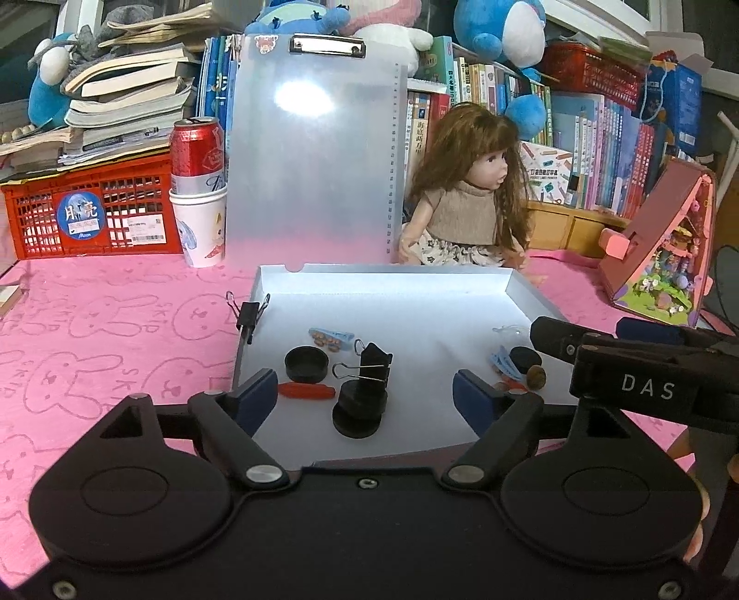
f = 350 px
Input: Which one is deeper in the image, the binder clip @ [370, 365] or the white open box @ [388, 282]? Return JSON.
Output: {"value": "white open box"}
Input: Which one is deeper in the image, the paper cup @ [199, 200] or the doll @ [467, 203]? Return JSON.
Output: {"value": "doll"}
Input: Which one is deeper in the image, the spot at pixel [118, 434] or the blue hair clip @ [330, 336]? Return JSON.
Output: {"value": "blue hair clip @ [330, 336]"}
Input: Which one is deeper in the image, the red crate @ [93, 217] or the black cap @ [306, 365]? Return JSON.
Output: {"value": "red crate"}
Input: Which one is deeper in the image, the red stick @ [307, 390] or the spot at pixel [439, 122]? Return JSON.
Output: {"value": "spot at pixel [439, 122]"}
